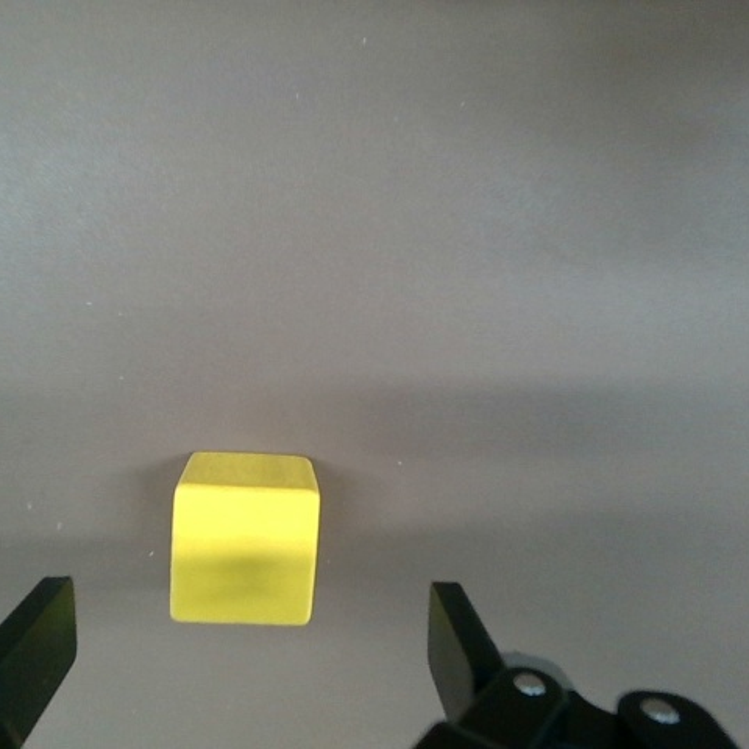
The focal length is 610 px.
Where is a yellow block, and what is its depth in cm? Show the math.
Location: (242, 540)
Edges: (172, 536), (319, 541)
Apparent span = √((319 - 172)² + (541 - 536)²) = 147 px
Physical span ≈ 5.0 cm
Depth = focal length × physical span / apparent span = 610 × 5.0 / 147 = 20.7 cm
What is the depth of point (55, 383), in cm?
24.1
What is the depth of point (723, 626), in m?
0.27
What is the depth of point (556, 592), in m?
0.27
